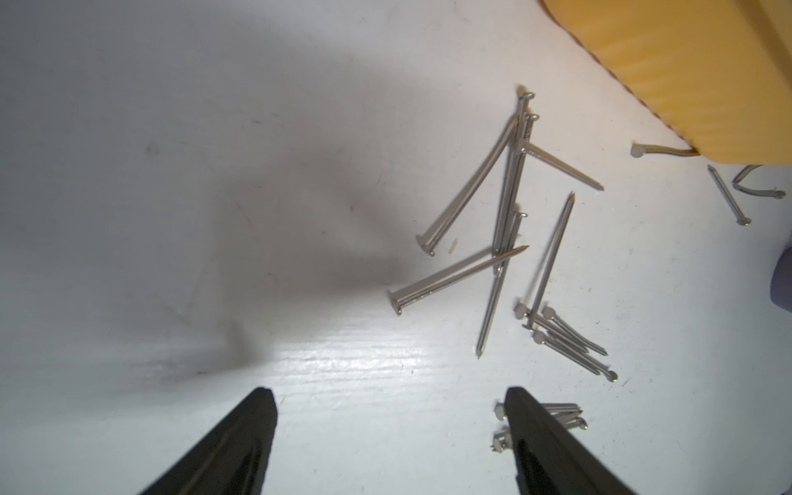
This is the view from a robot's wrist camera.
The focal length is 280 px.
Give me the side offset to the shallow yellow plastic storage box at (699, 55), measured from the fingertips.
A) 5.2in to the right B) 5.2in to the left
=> A
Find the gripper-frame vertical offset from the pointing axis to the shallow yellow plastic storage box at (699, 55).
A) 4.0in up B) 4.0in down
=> A
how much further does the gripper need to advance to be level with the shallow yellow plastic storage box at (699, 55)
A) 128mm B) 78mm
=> B
